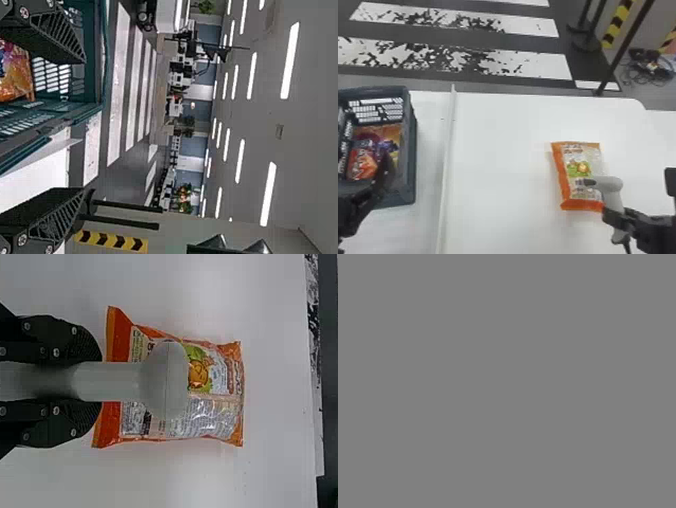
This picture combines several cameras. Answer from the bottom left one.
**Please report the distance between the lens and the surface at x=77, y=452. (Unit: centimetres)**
Depth: 28.0cm.

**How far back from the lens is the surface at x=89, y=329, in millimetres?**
The surface at x=89, y=329 sits about 299mm away.

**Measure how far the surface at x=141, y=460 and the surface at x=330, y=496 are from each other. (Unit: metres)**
Close to 2.135m.

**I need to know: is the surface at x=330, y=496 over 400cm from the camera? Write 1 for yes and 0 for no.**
0

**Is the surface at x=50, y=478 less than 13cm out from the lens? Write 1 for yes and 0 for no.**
0

